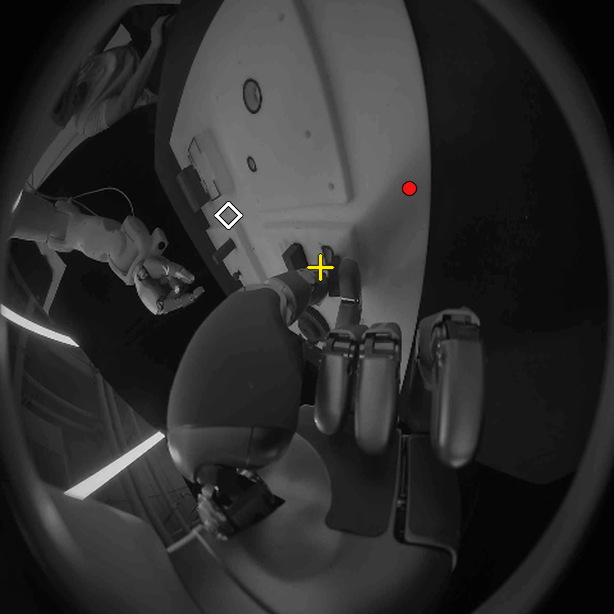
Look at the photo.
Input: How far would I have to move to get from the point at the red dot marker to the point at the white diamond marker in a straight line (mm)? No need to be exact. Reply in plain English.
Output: The actual distance between the point at the red dot marker and the point at the white diamond marker is close to 250 millimeters.
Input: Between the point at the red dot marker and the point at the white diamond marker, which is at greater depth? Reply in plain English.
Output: Comparing the point at the white diamond marker and the point at the red dot marker, the more distant object is the point at the white diamond marker.
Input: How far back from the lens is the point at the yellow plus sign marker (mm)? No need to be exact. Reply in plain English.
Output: The camera sees the point at the yellow plus sign marker at a depth of 163 millimeters.
